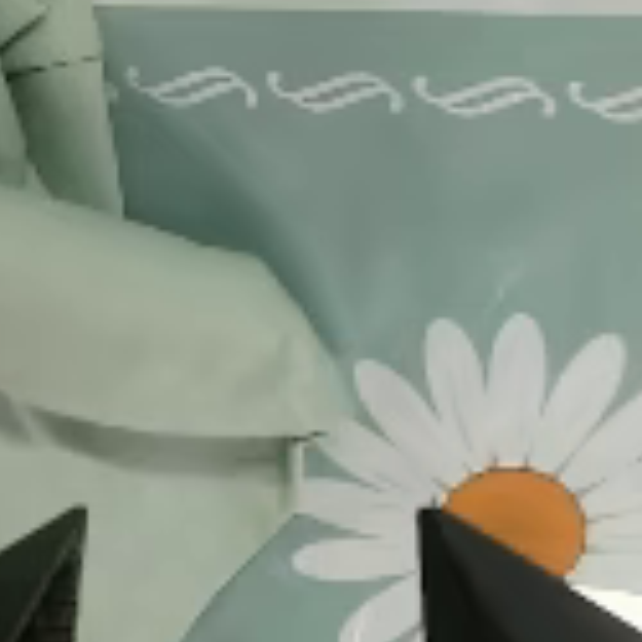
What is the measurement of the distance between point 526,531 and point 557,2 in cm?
14.1

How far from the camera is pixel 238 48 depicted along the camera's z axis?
0.293 m

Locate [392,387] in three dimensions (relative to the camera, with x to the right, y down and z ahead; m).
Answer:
(0.019, 0.018, 0.321)

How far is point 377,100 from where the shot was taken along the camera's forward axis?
0.964 feet

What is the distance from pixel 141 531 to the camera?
0.347 meters

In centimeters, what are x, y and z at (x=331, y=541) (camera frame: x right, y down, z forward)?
(0.3, 6.4, 34.0)

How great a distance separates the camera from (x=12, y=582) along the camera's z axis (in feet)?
0.517

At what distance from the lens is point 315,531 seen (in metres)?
0.339

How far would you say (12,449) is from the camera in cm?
34.2

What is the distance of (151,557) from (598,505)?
129 millimetres

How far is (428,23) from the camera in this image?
28.6cm

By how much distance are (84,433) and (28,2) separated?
0.121 metres

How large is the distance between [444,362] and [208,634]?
115 millimetres

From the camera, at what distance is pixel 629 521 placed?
1.069 feet

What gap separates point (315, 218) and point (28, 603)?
0.169 m

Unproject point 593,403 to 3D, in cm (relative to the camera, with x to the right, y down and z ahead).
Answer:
(7.1, 2.2, 31.5)

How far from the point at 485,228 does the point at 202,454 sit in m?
0.103

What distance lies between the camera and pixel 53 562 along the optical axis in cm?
16.7
